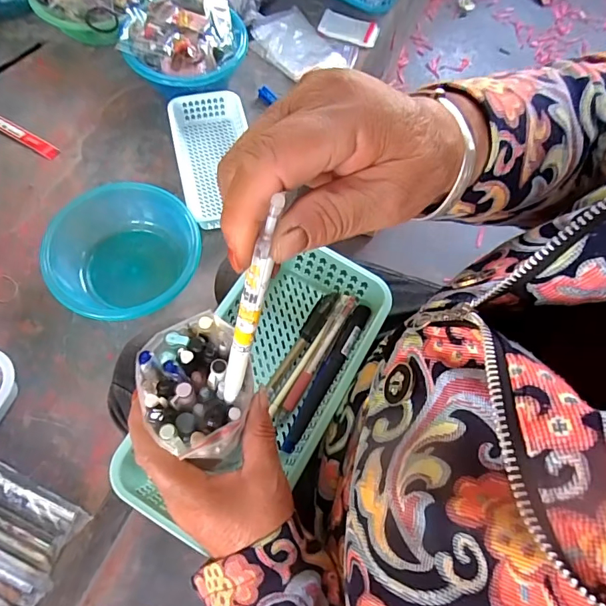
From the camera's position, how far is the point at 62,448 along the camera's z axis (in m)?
0.61

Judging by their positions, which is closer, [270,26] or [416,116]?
[416,116]

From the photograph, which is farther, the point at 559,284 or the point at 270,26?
the point at 270,26

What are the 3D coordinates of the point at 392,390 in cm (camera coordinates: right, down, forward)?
(4.8, 4.8, 24.2)

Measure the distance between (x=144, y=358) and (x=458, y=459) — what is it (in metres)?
0.18

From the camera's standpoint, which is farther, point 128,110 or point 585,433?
point 128,110

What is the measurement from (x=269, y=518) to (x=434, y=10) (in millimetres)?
1541

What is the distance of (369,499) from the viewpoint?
0.710 ft

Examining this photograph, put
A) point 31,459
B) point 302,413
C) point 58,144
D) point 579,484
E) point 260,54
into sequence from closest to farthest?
point 579,484, point 302,413, point 31,459, point 58,144, point 260,54

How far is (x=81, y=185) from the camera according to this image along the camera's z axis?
804mm

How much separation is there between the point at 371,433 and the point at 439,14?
1491mm

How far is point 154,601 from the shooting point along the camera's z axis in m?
0.69

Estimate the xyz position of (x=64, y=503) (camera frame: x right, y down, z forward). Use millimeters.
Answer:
(-317, 266, 566)

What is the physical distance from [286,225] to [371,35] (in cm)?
100.1

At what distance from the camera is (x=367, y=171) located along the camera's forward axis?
17.8 cm

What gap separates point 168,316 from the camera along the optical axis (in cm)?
67.7

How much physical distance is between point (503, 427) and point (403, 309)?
0.987 ft

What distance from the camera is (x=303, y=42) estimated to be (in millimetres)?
976

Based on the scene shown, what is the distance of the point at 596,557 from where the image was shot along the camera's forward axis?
121 millimetres

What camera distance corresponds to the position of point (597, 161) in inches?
11.41

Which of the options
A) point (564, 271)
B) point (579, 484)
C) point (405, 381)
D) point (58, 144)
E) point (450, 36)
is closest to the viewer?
point (579, 484)

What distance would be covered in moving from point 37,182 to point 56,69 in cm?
28.5

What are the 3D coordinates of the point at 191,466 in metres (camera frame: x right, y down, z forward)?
(-0.066, 0.097, 0.256)
